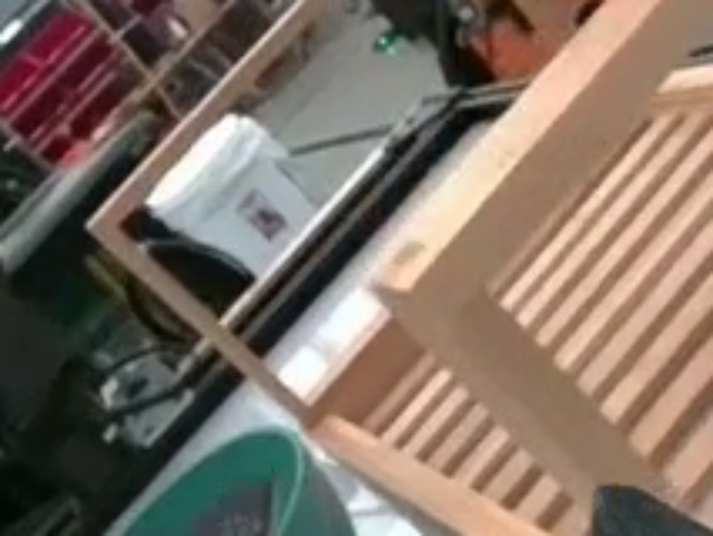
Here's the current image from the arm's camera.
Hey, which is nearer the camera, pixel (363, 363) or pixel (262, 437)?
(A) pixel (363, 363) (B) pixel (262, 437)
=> B
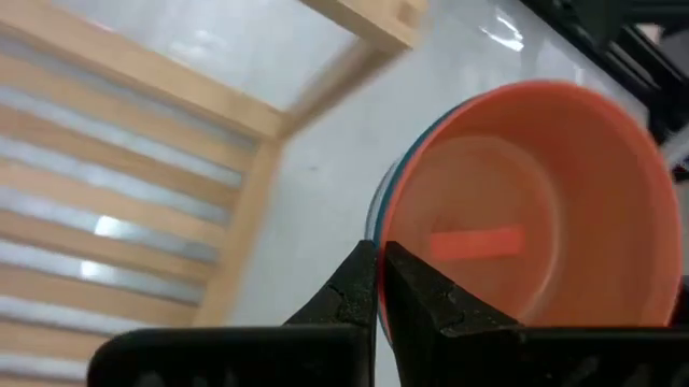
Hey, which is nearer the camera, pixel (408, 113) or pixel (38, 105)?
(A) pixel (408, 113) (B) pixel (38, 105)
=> B
